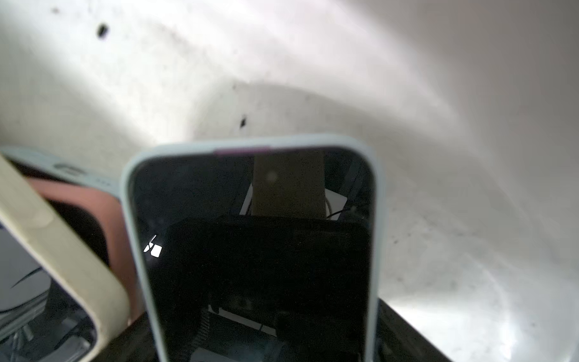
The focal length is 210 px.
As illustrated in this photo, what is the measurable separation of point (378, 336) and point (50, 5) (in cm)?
15.9

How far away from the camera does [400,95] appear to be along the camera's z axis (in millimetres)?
73

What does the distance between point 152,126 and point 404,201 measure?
0.099 metres

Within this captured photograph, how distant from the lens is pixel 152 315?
0.065 m

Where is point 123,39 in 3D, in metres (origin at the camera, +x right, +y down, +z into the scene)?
(-0.056, -0.045, 0.070)

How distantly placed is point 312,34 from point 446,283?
105 millimetres

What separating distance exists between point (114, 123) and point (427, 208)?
4.84 inches

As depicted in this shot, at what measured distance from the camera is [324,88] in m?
0.074

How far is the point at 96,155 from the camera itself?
83 millimetres

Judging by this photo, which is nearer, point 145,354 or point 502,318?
point 145,354

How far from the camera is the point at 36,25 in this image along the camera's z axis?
0.070 meters

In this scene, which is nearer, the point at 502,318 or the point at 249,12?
the point at 249,12

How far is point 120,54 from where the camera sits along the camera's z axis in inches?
2.81

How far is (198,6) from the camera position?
67 millimetres

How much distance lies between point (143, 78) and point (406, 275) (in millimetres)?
125

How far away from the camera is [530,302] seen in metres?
0.092

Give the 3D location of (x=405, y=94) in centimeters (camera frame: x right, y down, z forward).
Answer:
(3.8, -2.6, 7.3)

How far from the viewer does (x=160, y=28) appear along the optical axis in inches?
2.71

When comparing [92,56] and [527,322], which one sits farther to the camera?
[527,322]

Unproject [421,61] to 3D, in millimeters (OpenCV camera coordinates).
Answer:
(41, -35, 71)
